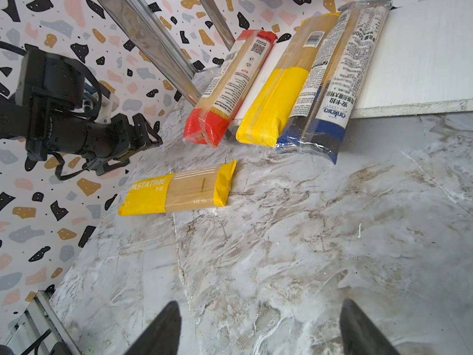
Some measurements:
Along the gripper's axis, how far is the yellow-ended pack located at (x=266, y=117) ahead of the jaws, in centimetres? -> 28.2 cm
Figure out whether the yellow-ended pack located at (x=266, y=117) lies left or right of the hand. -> right
